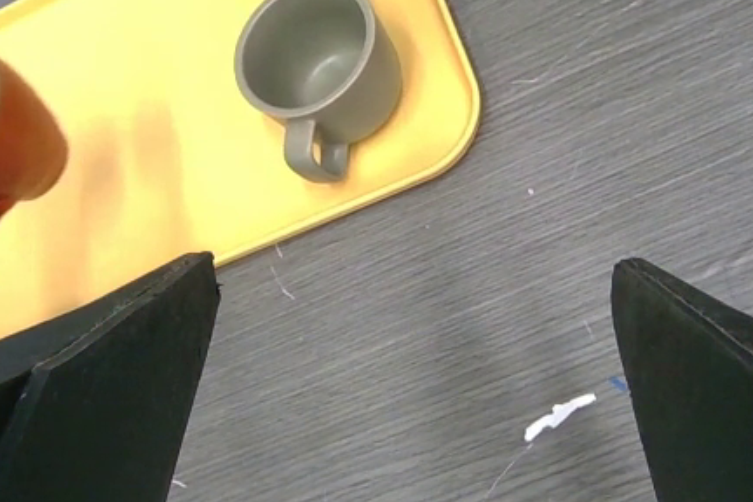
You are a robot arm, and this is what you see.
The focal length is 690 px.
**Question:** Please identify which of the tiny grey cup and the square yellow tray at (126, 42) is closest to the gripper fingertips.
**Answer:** the tiny grey cup

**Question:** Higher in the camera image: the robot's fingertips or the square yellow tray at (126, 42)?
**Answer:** the square yellow tray at (126, 42)

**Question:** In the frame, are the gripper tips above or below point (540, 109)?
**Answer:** below

